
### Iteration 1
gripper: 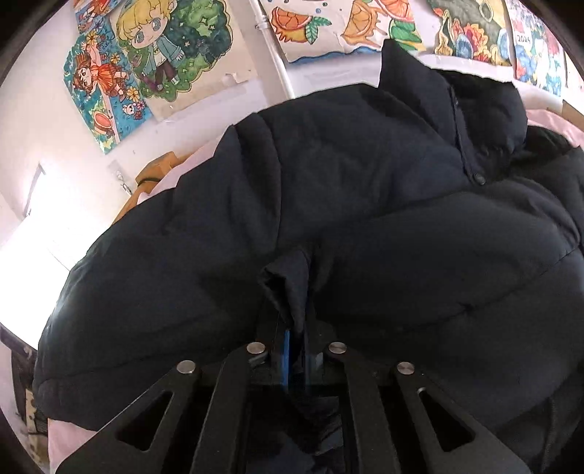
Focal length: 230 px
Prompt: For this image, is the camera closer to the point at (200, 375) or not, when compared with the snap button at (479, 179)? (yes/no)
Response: yes


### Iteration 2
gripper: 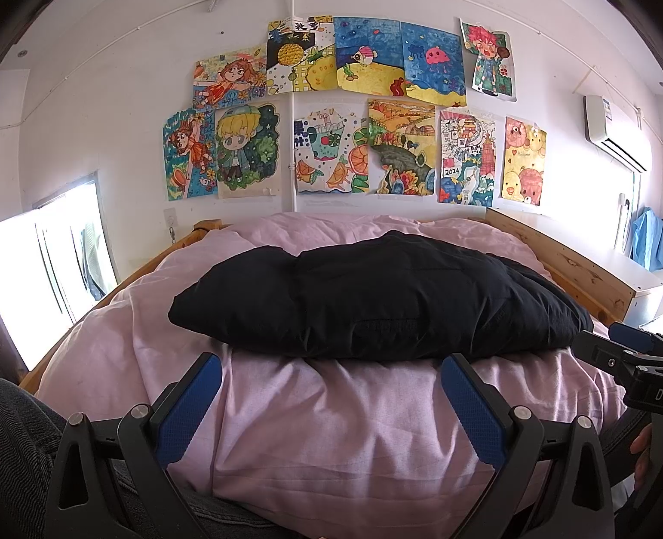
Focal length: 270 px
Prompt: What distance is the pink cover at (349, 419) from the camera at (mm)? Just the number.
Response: 190

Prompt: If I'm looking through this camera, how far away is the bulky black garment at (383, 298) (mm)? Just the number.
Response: 224

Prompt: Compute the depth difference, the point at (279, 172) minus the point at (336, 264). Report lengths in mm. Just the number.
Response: 577

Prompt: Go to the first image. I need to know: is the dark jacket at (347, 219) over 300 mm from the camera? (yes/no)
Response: no

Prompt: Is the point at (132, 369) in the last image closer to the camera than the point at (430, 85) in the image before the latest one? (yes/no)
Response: no

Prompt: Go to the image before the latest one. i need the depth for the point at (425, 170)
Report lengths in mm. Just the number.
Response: 160

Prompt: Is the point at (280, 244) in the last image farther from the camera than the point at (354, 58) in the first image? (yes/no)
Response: yes

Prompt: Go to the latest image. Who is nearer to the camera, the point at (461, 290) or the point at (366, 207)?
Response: point at (461, 290)

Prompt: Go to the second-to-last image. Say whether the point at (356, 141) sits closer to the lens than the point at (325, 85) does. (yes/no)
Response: yes

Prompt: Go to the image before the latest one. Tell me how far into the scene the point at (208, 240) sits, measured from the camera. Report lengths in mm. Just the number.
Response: 158

